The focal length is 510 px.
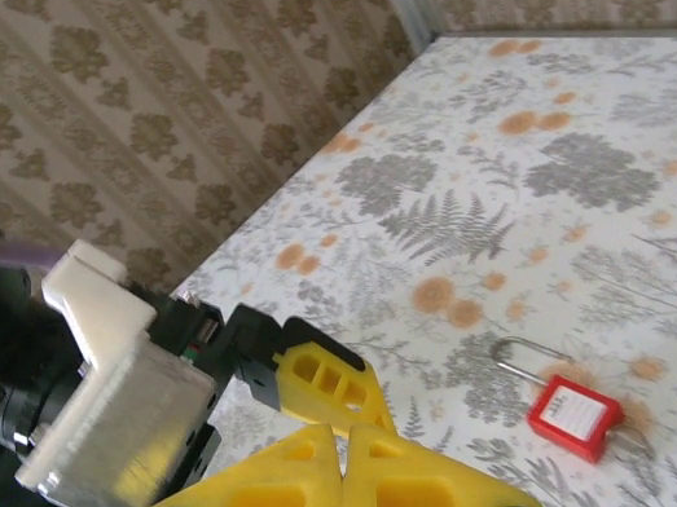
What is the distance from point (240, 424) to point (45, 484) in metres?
0.386

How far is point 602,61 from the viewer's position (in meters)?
0.564

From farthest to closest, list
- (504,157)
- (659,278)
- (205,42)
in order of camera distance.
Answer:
(205,42)
(504,157)
(659,278)

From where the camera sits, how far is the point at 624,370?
0.338m

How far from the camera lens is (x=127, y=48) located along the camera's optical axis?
0.655 metres

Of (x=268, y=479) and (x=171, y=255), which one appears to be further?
(x=171, y=255)

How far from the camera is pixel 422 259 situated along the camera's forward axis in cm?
50.5

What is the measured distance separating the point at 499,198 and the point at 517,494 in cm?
46.8

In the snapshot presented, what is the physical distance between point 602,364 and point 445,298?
14.3 cm

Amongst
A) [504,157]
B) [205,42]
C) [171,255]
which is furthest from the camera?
[171,255]

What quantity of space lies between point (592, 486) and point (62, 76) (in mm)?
697

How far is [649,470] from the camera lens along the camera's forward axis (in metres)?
0.294

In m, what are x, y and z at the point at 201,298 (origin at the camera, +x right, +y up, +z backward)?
(-0.180, -0.059, -0.662)

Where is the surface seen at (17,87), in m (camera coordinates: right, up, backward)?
(-0.389, 0.202, -0.606)

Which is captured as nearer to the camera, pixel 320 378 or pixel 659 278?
pixel 320 378

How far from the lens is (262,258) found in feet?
2.145

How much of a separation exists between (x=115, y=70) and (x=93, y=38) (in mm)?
44

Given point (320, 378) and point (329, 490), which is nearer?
point (329, 490)

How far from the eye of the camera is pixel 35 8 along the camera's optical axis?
59.1 cm

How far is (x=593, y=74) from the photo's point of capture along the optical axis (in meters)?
0.557

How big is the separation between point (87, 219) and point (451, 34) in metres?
0.626

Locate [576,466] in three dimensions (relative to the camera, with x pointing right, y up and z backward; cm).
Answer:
(15.0, -13.4, -31.5)

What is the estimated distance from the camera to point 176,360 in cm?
13.2
